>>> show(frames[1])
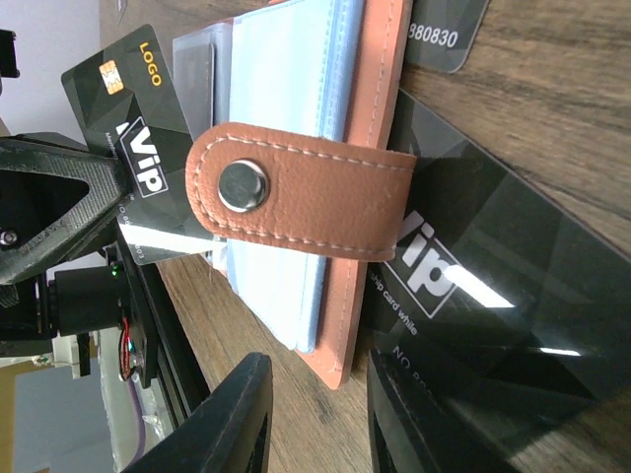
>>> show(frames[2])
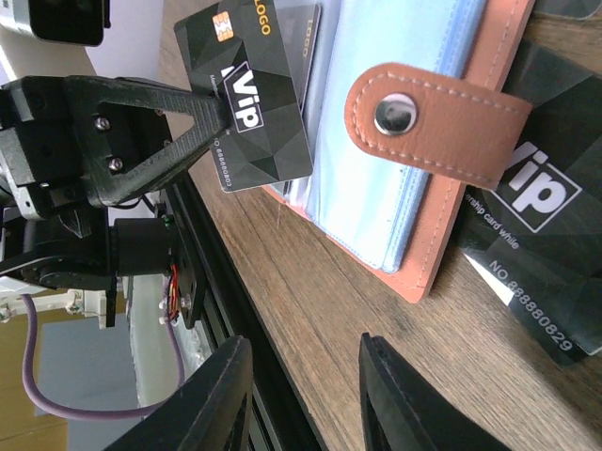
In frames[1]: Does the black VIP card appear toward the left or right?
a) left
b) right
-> a) left
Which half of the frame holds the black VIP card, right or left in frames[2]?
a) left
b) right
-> b) right
